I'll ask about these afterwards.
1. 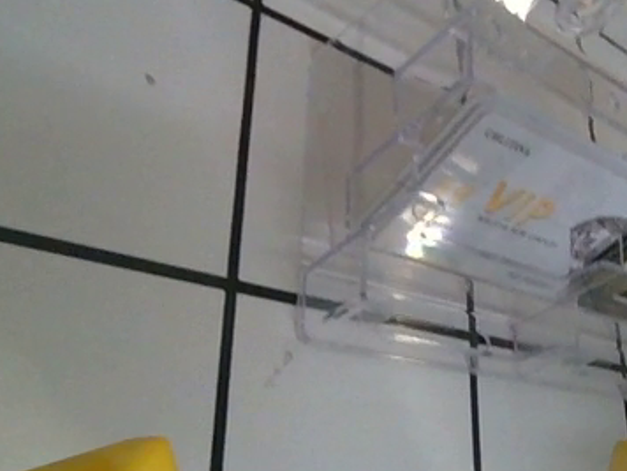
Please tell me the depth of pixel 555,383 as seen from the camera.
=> That's 276 millimeters.
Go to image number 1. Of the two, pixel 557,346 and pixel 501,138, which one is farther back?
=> Pixel 557,346 is the farther one.
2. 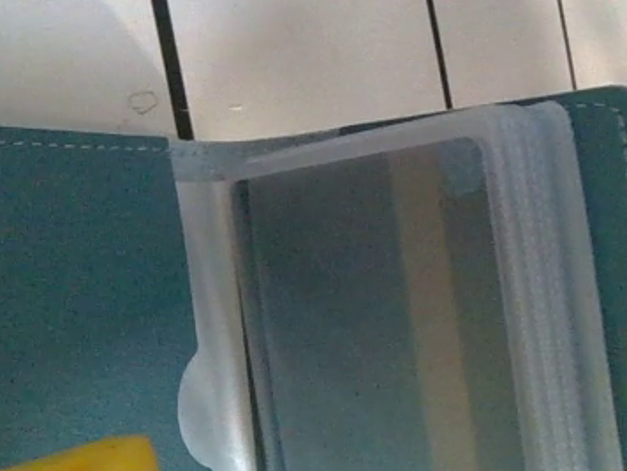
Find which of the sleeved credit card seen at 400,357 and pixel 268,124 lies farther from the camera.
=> pixel 268,124
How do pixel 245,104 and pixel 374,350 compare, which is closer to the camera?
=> Pixel 374,350 is nearer the lens.
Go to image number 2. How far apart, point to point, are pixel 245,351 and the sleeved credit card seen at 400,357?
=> 36 millimeters or so.
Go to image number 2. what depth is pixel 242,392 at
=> 138 millimeters, roughly.
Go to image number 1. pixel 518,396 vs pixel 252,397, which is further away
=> Pixel 518,396 sits farther back.
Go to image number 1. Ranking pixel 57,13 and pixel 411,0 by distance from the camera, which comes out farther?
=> Pixel 411,0 is more distant.
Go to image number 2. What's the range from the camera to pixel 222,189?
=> 137 millimeters.
